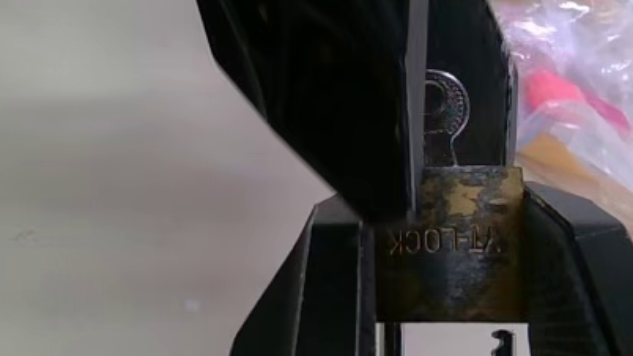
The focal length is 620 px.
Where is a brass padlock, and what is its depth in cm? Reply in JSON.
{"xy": [452, 254], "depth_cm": 9.3}
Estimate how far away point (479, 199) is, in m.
0.095
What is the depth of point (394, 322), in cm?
9.4
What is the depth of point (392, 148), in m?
0.083
